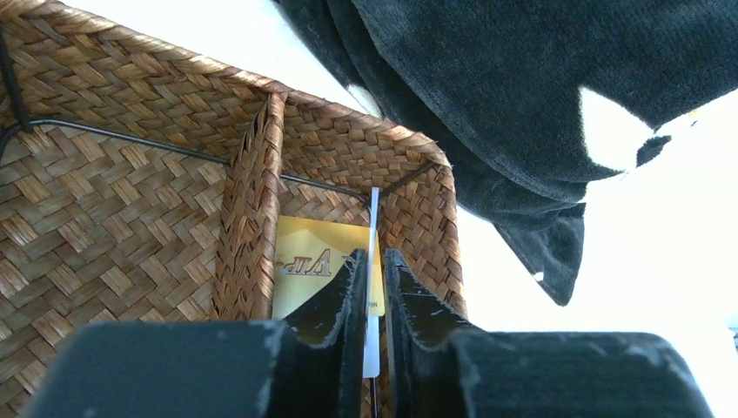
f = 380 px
The correct sideways move for the gripper to avoid the brown wicker basket at (139,222) is to the right.
Horizontally in the image, the brown wicker basket at (139,222) is, relative to the gold card at (316,243), to the left.
